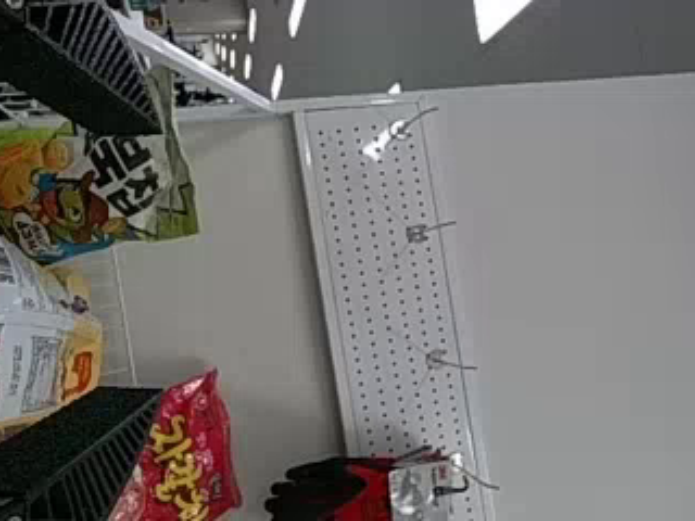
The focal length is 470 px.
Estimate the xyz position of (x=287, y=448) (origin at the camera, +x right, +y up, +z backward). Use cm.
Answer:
(-7.9, -24.8, -62.0)

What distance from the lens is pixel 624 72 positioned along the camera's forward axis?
1847mm

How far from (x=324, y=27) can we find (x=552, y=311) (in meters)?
1.724

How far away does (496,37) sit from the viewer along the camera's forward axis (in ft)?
7.106

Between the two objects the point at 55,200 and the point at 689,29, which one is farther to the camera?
the point at 689,29

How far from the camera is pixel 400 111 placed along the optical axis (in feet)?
2.187

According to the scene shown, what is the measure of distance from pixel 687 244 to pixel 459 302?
0.401 m

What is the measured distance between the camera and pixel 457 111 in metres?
0.694

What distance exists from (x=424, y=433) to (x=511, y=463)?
0.476 ft

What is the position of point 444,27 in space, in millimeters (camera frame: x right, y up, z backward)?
(433, 1053, -2124)

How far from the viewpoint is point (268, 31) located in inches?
75.56

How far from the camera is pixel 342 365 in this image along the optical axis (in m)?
0.630

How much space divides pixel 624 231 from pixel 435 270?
318 mm

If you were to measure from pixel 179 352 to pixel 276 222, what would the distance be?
0.689ft

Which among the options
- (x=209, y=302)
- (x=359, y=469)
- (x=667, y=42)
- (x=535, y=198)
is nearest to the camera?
(x=359, y=469)

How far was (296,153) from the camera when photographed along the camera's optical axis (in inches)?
25.05

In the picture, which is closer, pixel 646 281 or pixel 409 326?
pixel 409 326

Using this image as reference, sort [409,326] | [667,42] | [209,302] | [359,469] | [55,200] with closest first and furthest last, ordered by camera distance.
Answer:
1. [55,200]
2. [359,469]
3. [209,302]
4. [409,326]
5. [667,42]

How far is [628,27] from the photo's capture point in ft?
5.915

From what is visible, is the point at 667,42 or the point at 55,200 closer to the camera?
the point at 55,200

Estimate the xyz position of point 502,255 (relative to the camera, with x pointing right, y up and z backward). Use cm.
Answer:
(22.6, 0.8, -69.7)

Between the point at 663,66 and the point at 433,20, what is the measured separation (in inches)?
36.63

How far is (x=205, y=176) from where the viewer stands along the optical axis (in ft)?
2.000
